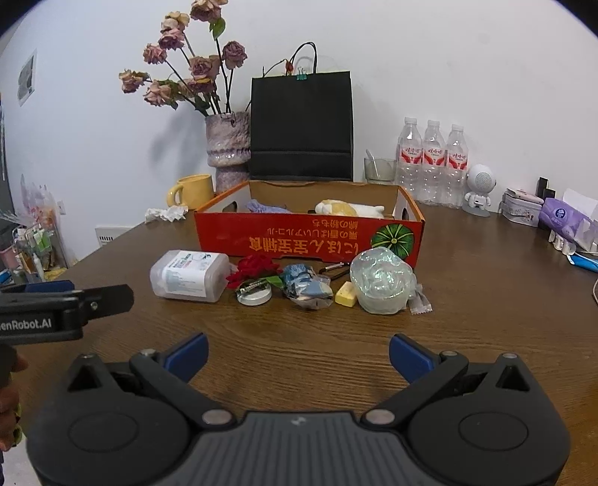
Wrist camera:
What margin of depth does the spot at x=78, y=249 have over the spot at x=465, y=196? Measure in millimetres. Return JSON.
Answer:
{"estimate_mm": 646}
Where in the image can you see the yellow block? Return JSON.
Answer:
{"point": [346, 294]}
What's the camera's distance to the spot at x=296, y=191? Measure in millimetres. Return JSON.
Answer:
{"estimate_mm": 574}
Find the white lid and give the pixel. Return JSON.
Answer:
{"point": [255, 297]}
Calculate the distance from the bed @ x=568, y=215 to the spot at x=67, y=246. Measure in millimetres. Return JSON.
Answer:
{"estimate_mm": null}
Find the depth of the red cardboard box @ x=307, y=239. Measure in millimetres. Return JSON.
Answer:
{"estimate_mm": 378}
